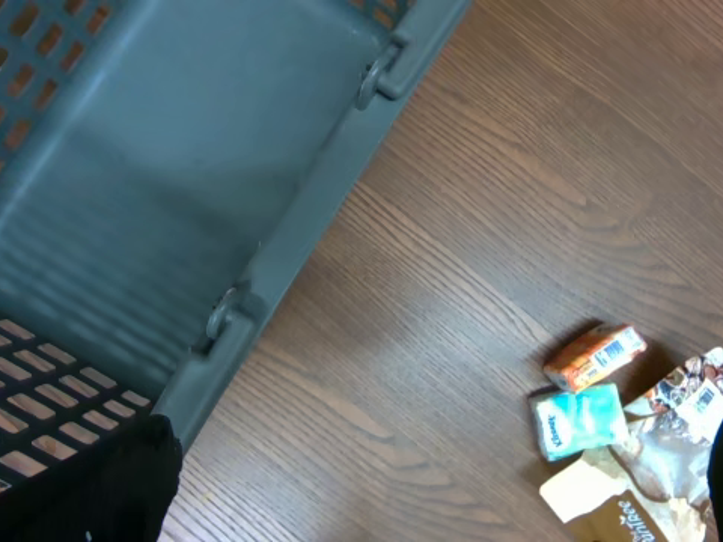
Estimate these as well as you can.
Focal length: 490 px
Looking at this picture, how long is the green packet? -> 7.6 centimeters
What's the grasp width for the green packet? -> 4.9 centimeters
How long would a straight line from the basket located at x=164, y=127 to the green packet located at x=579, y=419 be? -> 43.2 centimeters
